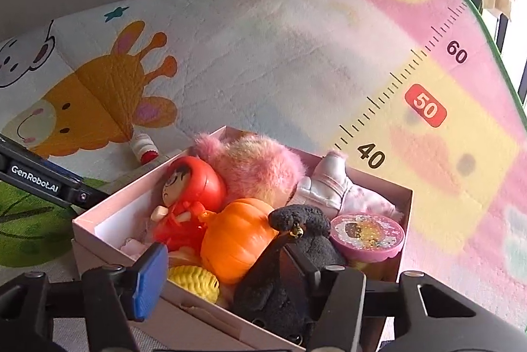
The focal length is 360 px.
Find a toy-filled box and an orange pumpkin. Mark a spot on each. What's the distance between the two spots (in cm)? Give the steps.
Toy-filled box: at (186, 322), depth ≈ 18.7 cm
Orange pumpkin: at (240, 232), depth ≈ 21.0 cm
Offset across the image ≈ 5.6 cm
Depth offset = 21.0 − 18.7 = 2.3 cm
Distance = √(offset across the image² + depth offset²) = √(5.6² + 2.3²) = 6.1 cm
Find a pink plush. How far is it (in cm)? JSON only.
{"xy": [256, 167], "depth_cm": 27.9}
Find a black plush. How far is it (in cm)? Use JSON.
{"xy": [261, 300], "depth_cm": 19.0}
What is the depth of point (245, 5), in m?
0.450
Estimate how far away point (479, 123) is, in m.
0.360
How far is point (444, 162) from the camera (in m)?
0.355
